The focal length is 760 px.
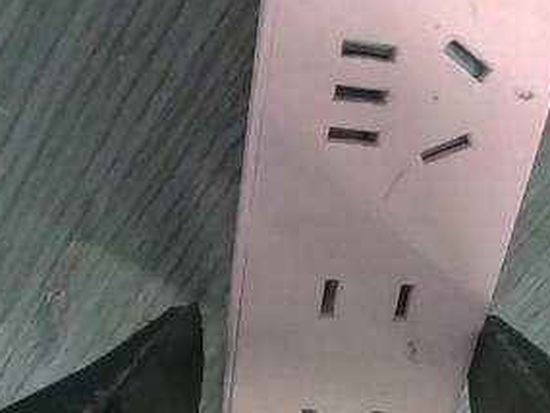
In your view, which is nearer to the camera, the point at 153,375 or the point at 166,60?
the point at 153,375

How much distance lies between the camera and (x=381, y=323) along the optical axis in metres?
0.126

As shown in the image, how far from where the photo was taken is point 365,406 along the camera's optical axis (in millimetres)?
134

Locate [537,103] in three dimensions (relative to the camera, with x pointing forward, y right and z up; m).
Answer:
(0.110, 0.039, 0.015)

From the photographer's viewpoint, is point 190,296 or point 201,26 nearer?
point 201,26

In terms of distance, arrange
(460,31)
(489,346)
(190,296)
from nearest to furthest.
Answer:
(460,31) < (489,346) < (190,296)

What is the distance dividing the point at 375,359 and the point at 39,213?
2.79 inches

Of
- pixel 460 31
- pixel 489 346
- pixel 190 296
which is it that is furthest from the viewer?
pixel 190 296

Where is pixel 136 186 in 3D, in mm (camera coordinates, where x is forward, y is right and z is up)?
(148, -26, 4)

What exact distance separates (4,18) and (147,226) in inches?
1.78

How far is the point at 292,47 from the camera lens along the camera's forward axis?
0.344ft

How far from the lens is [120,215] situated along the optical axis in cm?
15.1

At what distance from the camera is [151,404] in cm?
11.2

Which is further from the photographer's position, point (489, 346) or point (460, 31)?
point (489, 346)

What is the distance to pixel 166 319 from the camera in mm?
139

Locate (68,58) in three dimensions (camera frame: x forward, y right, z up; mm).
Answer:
(137, -36, 26)

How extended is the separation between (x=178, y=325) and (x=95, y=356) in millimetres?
37

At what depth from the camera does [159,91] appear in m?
0.140

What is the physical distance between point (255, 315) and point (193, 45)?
0.049 meters

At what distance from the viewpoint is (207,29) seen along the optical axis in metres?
0.135

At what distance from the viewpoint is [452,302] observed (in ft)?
0.411

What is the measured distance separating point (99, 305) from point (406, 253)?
0.071 meters
